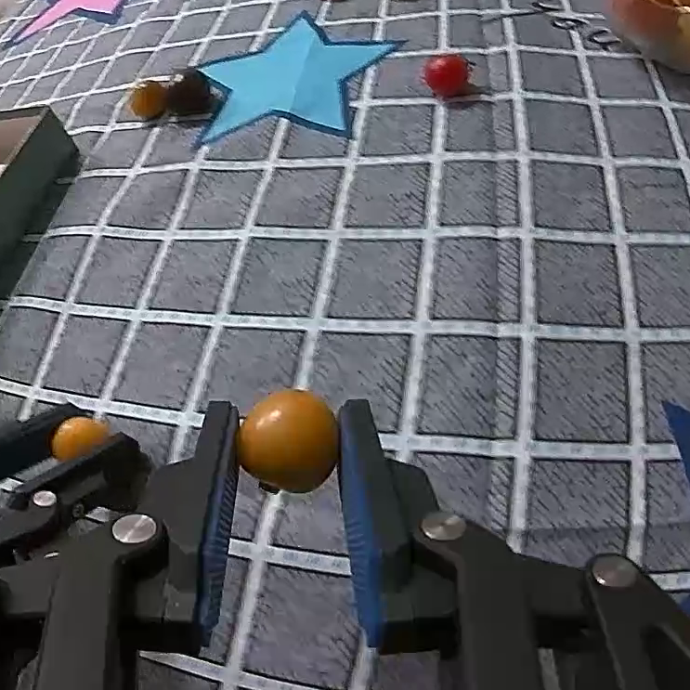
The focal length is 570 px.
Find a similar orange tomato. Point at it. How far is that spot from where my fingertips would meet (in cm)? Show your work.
Where the fingertips would meet: pixel (289, 435), depth ≈ 12.9 cm
Similar orange tomato: pixel (290, 447), depth ≈ 10.7 cm
Ahead = object depth - fingertip depth = 10.7 - 12.9 = -2.2 cm
Right of the fingertips ≈ 0.0 cm
Down from the fingertips ≈ -0.4 cm
Straight-line distance = √(ahead² + right² + down²) = √((-2.2)² + 0.0² + (-0.4)²) = 2.2 cm
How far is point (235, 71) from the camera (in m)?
0.330
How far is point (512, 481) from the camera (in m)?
0.159
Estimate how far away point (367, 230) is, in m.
0.231
